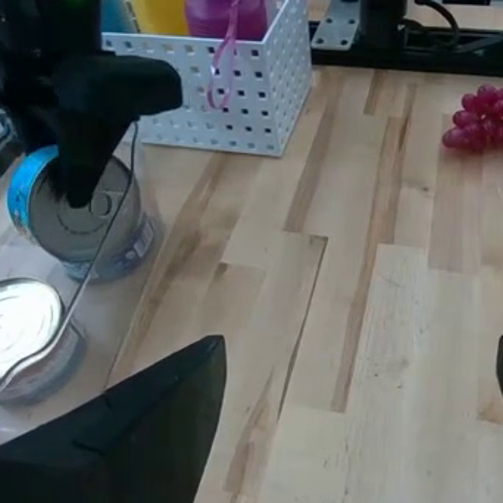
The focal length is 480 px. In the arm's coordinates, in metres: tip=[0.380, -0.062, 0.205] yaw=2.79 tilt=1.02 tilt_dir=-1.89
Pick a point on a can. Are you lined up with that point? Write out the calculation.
Can: pixel (2, 331)
Spot straight below the gripper: below the picture
Error right in the picture ≈ -0.243 m
Error up in the picture ≈ 0.116 m
Picture right, in the arm's axes = (cos(yaw), sin(yaw)) = (cos(2.79), sin(2.79)) = (-0.939, 0.344)
Picture up, in the arm's axes = (-sin(yaw), cos(yaw)) = (-0.344, -0.939)
Move = error right × picture right + error up × picture up = -0.243 × (-0.939, 0.344) + 0.116 × (-0.344, -0.939) = (0.188, -0.193) m
New position = tip + move = (0.380, -0.062) + (0.188, -0.193) = (0.568, -0.255) m
Distance to move = √(0.188² + (-0.193)²) = 0.269 m
Lined up (within 0.02 m)? 0.269 ≥ 0.02, so no
